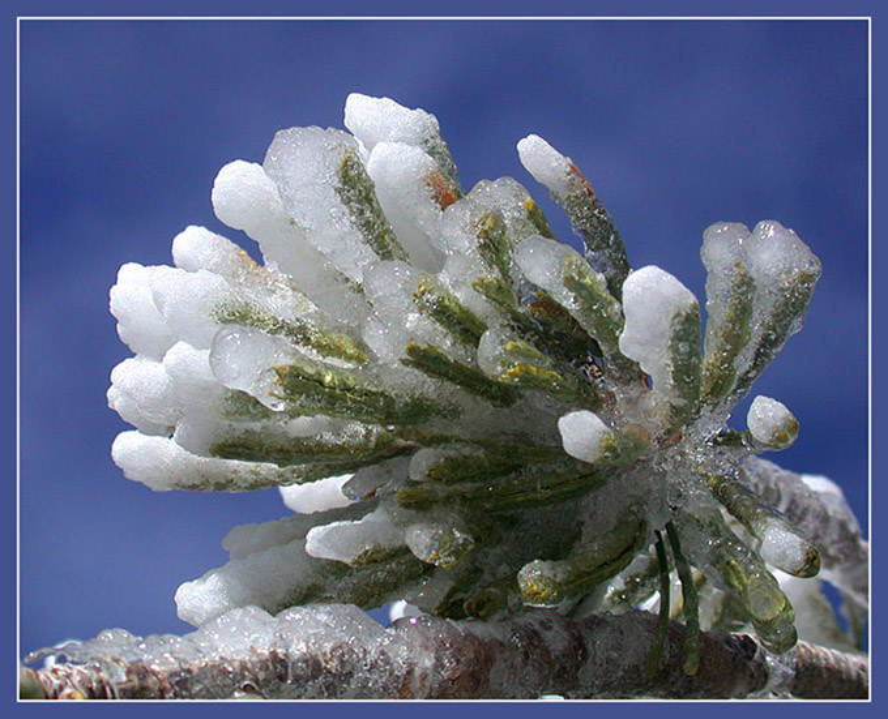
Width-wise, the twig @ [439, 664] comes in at 0.007m.
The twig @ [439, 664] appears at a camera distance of 0.125m.
